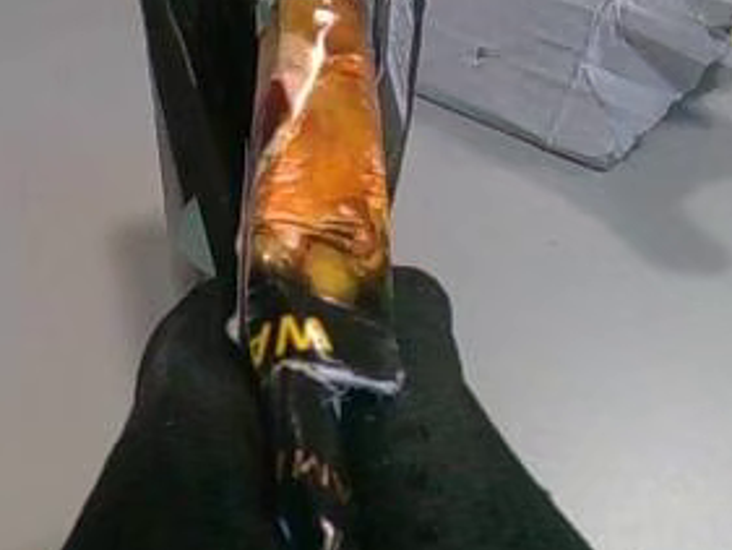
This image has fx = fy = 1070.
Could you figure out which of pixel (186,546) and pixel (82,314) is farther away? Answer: It would be pixel (82,314).
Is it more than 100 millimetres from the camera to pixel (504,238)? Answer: Yes.
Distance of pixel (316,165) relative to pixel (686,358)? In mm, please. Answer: My estimate is 143 millimetres.
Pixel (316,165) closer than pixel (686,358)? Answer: Yes.
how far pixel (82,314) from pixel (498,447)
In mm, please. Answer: It's about 147 millimetres.
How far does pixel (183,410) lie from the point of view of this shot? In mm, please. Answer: It's roughly 70 millimetres from the lens.
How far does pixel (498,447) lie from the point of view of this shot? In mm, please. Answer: About 71 millimetres from the camera.
